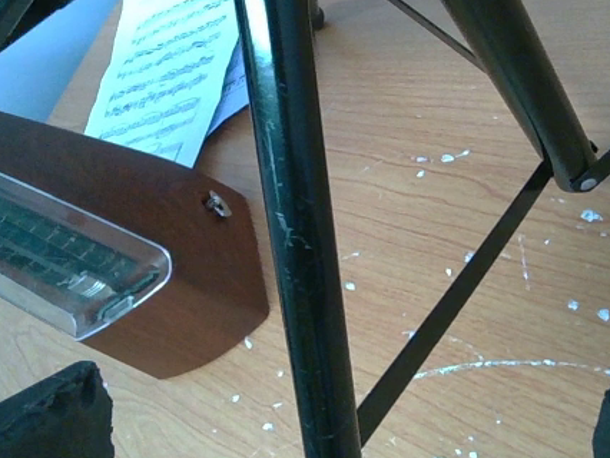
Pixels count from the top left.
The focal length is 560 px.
distance point (100, 5) and point (141, 398)
Give it in m. Answer in JSON. Answer: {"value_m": 0.581}
Along the viewing direction, how far away is point (9, 256), in m? Answer in JSON. Answer: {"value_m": 0.270}
Compute the norm of the vector from point (297, 83) to point (9, 256). Give it in m. Answer in JSON. Answer: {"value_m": 0.222}
Point (269, 35) or point (100, 5), which one's closer? Answer in JSON. Answer: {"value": "point (269, 35)"}
